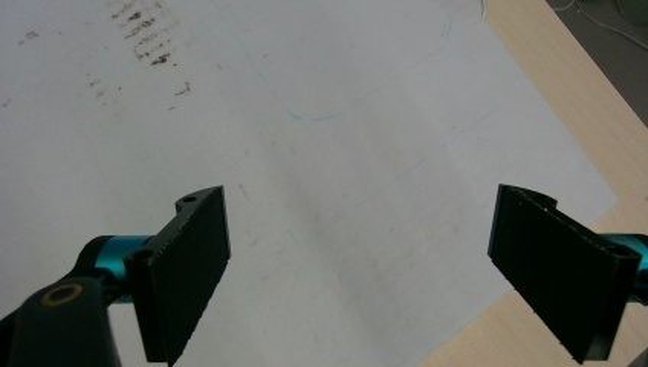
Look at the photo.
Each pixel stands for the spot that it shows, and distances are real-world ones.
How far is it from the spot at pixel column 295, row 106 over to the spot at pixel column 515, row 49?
around 23.1 cm
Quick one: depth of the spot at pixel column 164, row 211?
around 25.1 cm
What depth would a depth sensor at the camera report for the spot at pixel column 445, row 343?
around 25.7 cm
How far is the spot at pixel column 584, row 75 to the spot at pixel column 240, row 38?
around 33.7 cm
